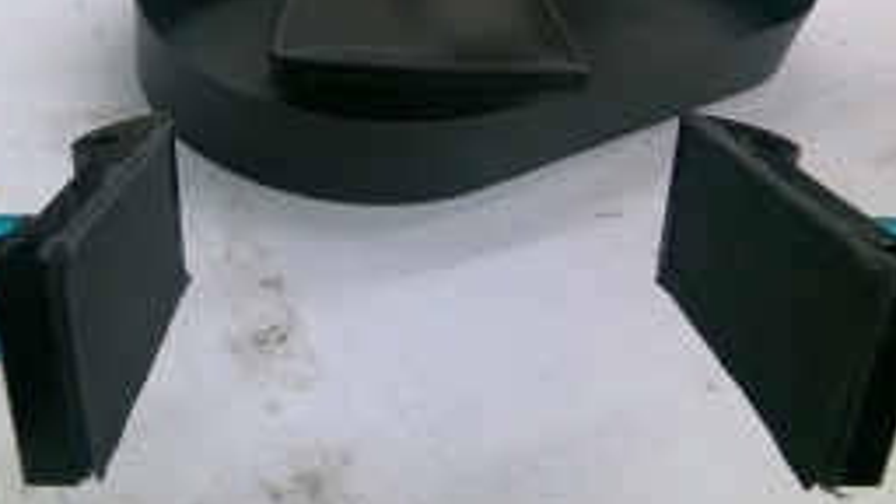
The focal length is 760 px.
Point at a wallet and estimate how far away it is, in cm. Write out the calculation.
Position in the image: (397, 15)
Edge pixels: (282, 11), (558, 16)
Size in the image = √((558 - 282)² + (16 - 11)²) = 276 px
Actual size ≈ 9.6 cm
Depth = focal length · actual size / size in the image = 760 · 9.6 / 276 = 26.4 cm
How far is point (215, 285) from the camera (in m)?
0.19
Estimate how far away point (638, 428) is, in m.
0.18
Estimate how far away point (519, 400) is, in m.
0.18
